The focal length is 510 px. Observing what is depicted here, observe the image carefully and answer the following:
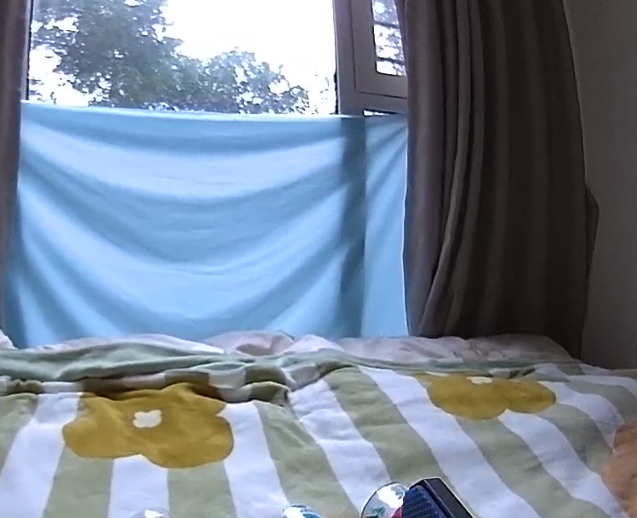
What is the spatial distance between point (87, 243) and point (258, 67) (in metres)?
0.72

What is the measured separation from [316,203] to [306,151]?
0.15m

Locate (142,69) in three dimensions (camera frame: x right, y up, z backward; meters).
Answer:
(-0.471, 0.562, -1.360)

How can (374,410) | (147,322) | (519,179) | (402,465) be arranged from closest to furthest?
(402,465)
(374,410)
(147,322)
(519,179)

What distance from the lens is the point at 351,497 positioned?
23.15 inches

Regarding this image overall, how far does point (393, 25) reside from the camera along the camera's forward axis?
1.56 metres

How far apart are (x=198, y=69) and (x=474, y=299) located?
1042 millimetres

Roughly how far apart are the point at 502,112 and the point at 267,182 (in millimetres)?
747

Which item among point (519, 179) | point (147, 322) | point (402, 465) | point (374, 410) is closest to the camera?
point (402, 465)

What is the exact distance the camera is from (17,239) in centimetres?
117.1

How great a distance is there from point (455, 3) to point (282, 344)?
1115 millimetres

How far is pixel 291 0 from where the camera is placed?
4.920 feet

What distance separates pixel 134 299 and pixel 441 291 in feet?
2.79

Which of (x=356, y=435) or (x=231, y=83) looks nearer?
(x=356, y=435)

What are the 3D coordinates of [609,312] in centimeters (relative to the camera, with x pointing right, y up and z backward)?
(98.2, -12.9, -151.1)

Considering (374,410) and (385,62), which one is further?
(385,62)

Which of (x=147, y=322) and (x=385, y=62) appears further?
(x=385, y=62)

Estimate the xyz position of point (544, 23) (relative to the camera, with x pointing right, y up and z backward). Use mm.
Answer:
(834, 832, -1554)

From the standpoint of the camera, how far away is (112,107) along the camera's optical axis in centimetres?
133.6

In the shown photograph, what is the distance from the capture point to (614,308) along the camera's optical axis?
4.898 feet

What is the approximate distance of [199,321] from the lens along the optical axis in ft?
4.49

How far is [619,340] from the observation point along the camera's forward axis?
1.46 meters

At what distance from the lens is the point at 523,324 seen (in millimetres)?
1586
